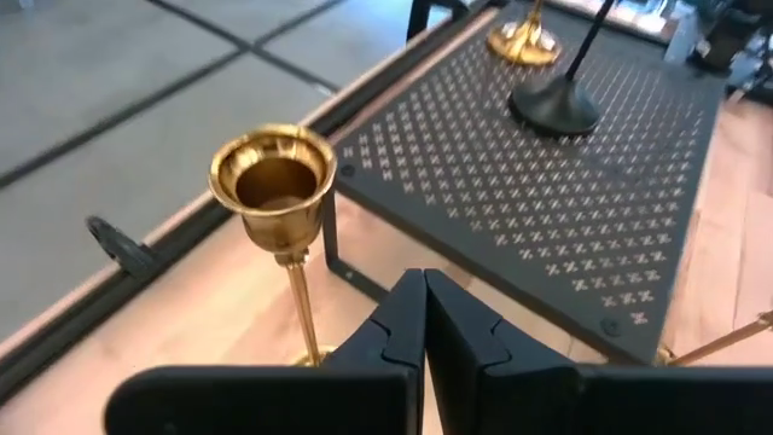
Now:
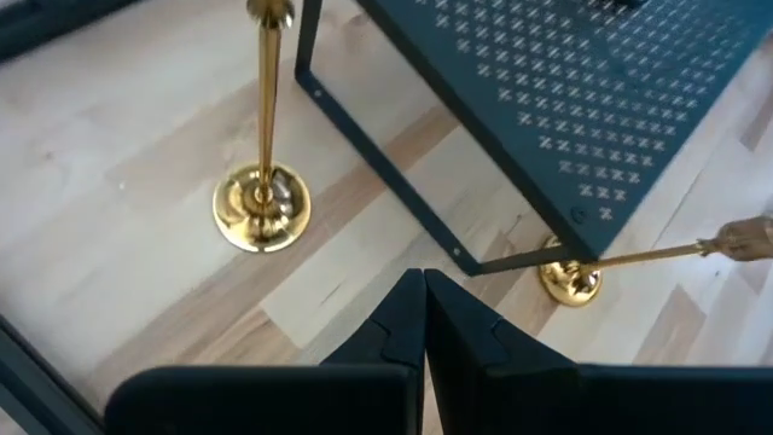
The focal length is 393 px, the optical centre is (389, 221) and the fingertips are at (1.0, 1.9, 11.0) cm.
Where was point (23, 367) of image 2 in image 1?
out of view
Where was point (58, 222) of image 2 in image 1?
out of view
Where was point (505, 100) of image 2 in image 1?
[503, 244]
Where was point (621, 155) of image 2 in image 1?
[630, 258]
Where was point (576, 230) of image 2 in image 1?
[615, 343]
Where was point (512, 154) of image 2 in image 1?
[527, 290]
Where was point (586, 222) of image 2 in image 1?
[621, 333]
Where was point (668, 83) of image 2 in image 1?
[647, 183]
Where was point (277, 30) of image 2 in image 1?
[299, 266]
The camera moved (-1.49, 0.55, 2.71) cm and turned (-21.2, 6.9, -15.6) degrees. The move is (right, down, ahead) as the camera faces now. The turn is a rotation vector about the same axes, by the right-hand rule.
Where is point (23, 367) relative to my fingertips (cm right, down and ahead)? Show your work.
In image 1: out of view, so can't triangulate
Depth by eye ≈ 21.9 cm
Right of the camera ≈ -20.7 cm
Down from the camera ≈ 8.3 cm
Offset = (right, down, depth) - fingertips = (-20.7, 8.3, 21.9) - (1.0, 1.9, 11.0) = (-21.7, 6.4, 10.9) cm
Between the fingers? no
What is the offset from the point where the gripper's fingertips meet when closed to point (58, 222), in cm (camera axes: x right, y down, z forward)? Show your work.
In image 1: out of view, so can't triangulate
Depth by eye ≈ 25.1 cm
Right of the camera ≈ -21.5 cm
Down from the camera ≈ 0.1 cm
Offset = (right, down, depth) - fingertips = (-21.5, 0.1, 25.1) - (1.0, 1.9, 11.0) = (-22.5, -1.8, 14.1) cm
Between the fingers? no
